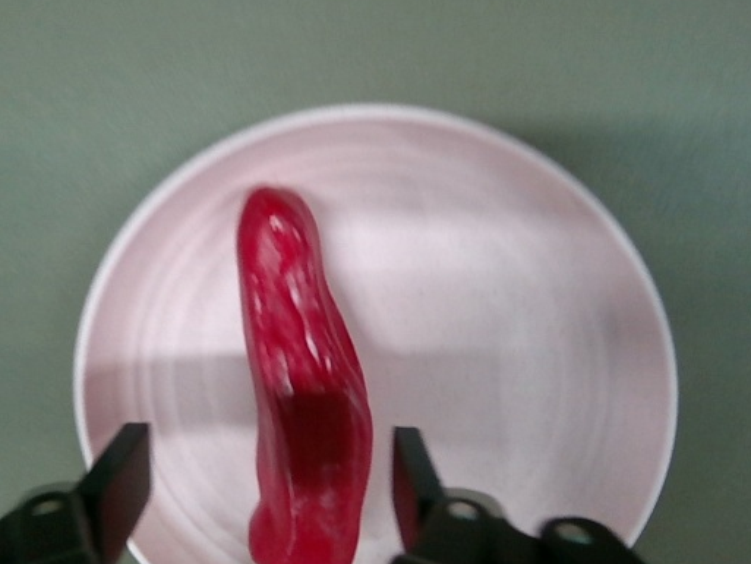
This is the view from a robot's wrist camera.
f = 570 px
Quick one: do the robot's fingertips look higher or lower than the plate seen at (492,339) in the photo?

In the photo, the robot's fingertips appear lower than the plate seen at (492,339).

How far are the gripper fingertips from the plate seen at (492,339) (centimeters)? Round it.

9 centimeters.

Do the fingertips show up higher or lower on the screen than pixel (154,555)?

In the image, the fingertips appear higher than pixel (154,555).

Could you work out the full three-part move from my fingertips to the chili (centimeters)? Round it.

1 centimeter right, 2 centimeters up and 1 centimeter forward.

